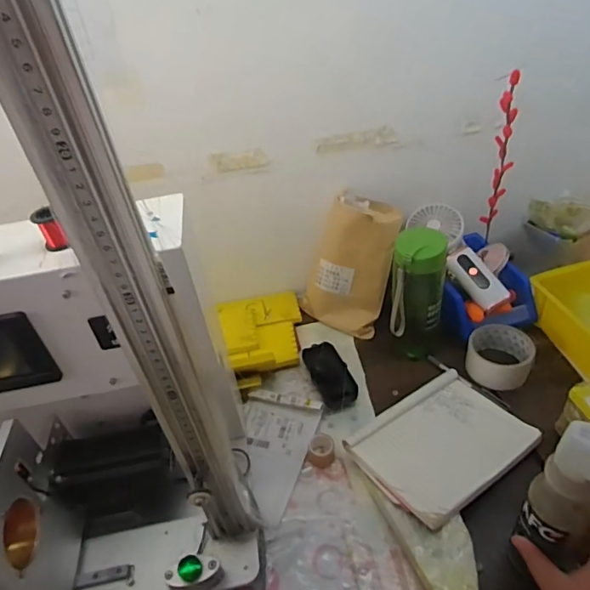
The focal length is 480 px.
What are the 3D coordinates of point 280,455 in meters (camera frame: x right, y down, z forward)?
(-0.018, 0.207, 0.617)

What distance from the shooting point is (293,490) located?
58.6 centimetres

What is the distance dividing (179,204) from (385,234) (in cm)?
33.6

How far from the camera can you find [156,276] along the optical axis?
0.316m

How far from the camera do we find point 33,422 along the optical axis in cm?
51.6

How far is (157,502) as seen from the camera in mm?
601

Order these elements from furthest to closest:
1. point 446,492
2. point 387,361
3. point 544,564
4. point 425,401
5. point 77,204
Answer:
point 387,361, point 425,401, point 446,492, point 544,564, point 77,204

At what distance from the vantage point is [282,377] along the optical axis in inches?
28.40

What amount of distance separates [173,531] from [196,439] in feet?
0.653

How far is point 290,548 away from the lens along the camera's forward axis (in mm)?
536

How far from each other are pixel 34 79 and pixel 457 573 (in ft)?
1.739

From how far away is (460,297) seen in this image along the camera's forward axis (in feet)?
2.299

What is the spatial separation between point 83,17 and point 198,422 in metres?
0.485

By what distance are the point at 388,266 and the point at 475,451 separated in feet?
0.903

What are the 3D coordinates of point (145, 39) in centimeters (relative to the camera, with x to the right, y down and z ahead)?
(-18.5, -31.6, 59.1)

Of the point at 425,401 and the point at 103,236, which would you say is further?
the point at 425,401

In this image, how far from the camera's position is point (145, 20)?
57.8 centimetres

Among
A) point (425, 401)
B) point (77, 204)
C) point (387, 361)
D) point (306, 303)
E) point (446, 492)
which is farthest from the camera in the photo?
point (306, 303)

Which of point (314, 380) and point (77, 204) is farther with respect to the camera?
point (314, 380)

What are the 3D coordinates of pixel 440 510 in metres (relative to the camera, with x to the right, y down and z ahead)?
(0.156, 0.231, 0.510)

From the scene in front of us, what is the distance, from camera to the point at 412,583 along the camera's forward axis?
493mm

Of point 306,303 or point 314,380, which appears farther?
point 306,303

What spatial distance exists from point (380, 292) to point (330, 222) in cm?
13.2
